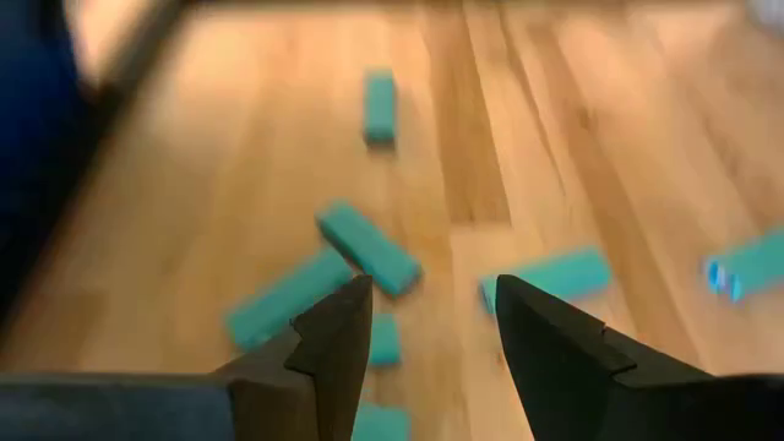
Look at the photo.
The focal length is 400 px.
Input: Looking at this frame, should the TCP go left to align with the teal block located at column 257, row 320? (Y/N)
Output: Y.
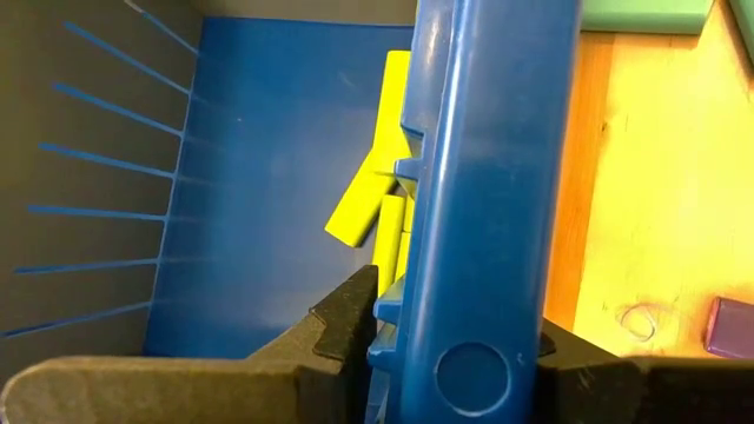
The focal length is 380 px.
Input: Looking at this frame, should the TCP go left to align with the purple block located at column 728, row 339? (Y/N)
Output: N.
